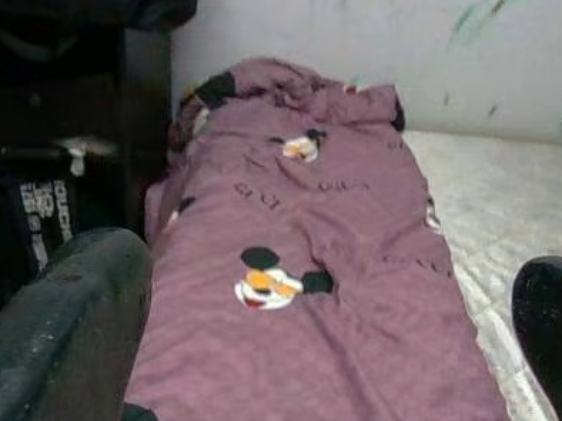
Q: Between the point at <116, 103> and the point at <248, 366>, which is further from where the shot was taken?
A: The point at <116, 103>, it's more distant.
Q: I want to know how far the point at <3, 100> is from the camera. Roughly is fine.
A: About 1035 mm.
Q: Roughly how far is the point at <3, 100> from the point at <26, 207> in the actual scene? Roughly is fine.
A: roughly 210 mm
Q: what is distance of the point at <231, 116> to the camera
Roughly is fine.
A: The point at <231, 116> sits about 1221 mm away.
Q: How far away does the point at <353, 132> sit from the point where this was shot? Roughly is fine.
A: I'd estimate 1229 mm.
Q: What's the distance between the point at <116, 103> and the point at <248, 366>? Roughly is fine.
A: roughly 631 mm
